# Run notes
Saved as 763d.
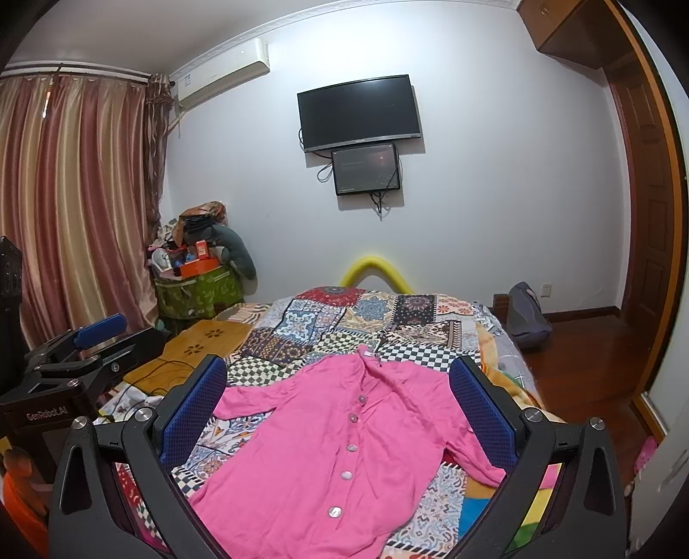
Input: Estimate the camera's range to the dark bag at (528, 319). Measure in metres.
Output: The dark bag at (528, 319) sits about 1.24 metres away.
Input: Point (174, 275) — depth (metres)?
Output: It's 1.62 metres away.
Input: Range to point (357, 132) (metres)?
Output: 1.41 metres from the camera.
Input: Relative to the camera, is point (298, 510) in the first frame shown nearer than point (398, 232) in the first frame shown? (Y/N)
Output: Y
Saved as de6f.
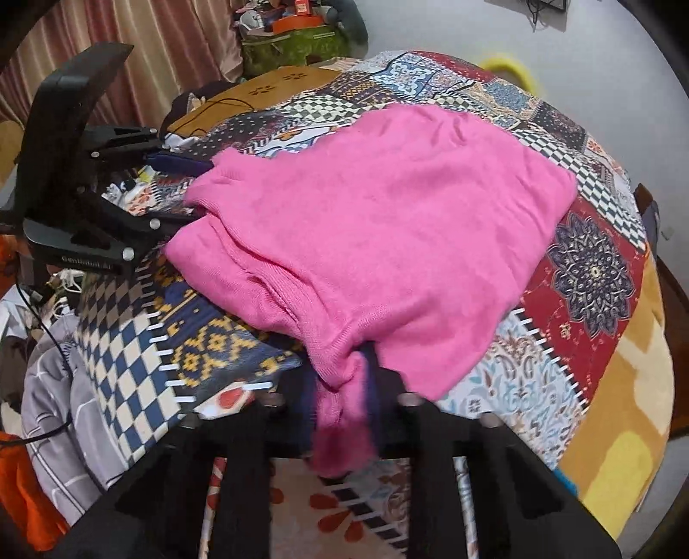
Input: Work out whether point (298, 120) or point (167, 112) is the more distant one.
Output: Point (167, 112), by depth.
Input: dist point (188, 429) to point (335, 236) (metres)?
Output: Best guess: 0.11 metres.
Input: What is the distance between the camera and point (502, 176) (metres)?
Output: About 0.19 metres from the camera.
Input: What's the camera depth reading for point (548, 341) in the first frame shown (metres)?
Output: Approximately 1.31 metres.
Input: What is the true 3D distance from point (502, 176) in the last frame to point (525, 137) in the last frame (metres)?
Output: Approximately 0.16 metres.
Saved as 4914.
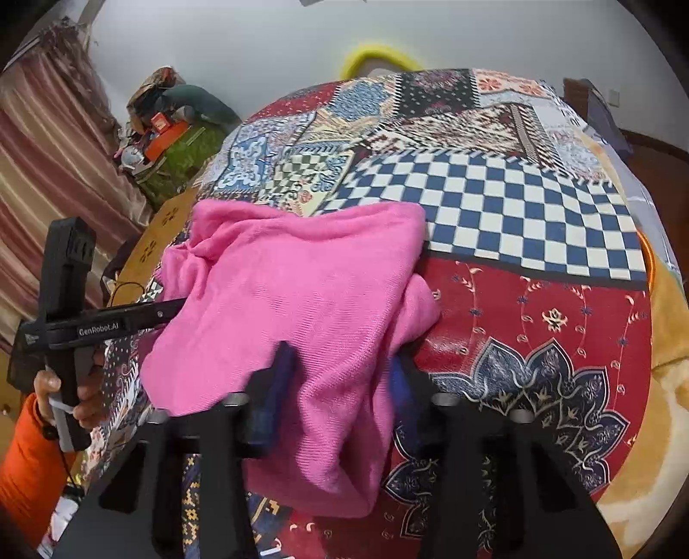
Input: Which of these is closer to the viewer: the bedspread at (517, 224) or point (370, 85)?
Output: The bedspread at (517, 224).
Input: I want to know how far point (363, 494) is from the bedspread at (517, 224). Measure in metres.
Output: I'd say 0.17 metres.
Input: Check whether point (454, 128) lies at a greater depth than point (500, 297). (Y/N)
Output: Y
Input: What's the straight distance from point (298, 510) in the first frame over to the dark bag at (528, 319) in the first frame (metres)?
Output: 1.53 metres
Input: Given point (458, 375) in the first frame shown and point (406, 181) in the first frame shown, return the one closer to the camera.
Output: Point (458, 375) in the first frame shown is nearer the lens.
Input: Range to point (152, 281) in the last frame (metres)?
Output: Close to 0.44 metres.
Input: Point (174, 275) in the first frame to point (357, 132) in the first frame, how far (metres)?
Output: My estimate is 1.53 metres.
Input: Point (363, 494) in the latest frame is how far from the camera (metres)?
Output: 0.09 metres from the camera.
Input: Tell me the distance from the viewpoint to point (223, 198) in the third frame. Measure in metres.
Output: 0.49 metres, roughly.
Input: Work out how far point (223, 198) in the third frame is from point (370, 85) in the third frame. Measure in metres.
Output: Estimated: 0.38 metres.
